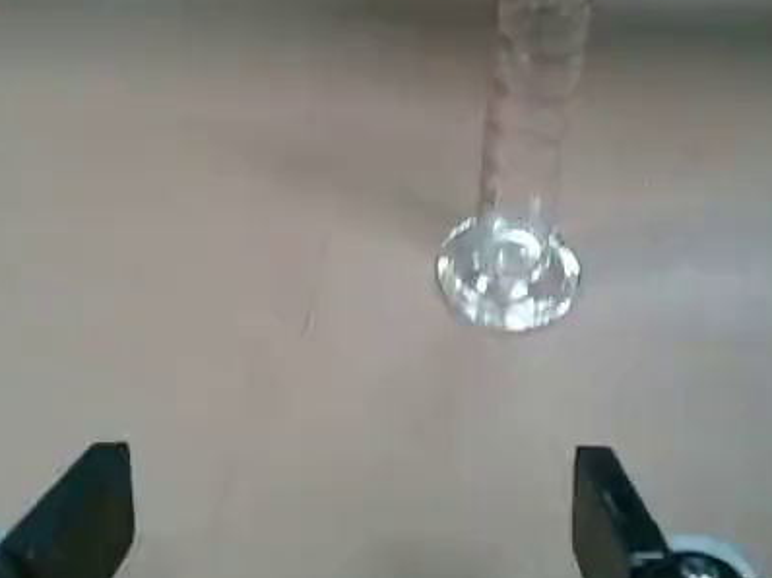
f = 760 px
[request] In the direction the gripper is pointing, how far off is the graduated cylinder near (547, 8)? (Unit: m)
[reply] 0.085 m.
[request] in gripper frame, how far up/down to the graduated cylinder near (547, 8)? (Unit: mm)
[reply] 102 mm up.
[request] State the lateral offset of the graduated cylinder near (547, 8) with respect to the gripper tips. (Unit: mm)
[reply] 52 mm to the right.
